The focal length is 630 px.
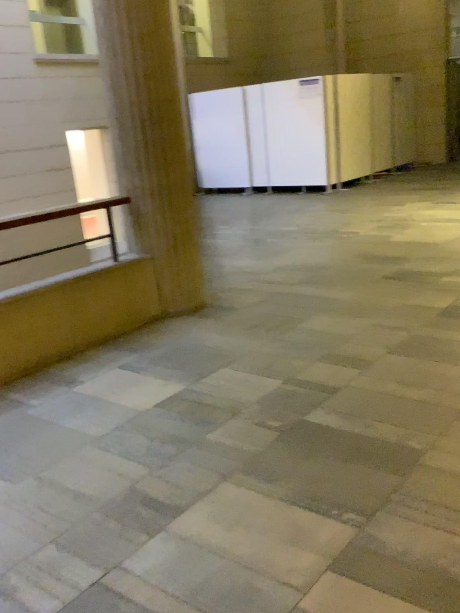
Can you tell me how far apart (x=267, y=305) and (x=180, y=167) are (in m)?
1.21

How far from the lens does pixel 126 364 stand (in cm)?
389

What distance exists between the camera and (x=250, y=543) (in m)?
2.14

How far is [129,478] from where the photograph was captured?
8.54ft

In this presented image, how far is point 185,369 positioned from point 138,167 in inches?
62.6

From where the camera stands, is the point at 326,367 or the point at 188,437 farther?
the point at 326,367

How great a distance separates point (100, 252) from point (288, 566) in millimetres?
3086

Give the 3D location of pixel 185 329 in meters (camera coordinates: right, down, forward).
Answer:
(-0.31, 0.16, 4.41)

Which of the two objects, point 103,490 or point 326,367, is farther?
point 326,367

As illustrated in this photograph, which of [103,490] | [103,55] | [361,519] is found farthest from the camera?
[103,55]

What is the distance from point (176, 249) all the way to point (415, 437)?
8.26ft

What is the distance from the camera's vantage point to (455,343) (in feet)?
12.1

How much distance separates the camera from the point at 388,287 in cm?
485

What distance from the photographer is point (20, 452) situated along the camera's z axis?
9.56ft

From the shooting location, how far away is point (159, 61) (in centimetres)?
427

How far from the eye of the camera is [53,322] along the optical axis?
13.3 ft

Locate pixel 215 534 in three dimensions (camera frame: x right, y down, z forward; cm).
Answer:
(-5, 80, 221)

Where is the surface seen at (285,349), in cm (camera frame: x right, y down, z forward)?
(34, 27, 386)

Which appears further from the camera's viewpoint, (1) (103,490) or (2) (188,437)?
(2) (188,437)

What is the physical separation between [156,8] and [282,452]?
10.3ft

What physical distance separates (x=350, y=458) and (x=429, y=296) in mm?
2303

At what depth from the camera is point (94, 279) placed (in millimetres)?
4281

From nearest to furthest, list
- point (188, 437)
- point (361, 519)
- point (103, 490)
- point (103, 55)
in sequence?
point (361, 519)
point (103, 490)
point (188, 437)
point (103, 55)
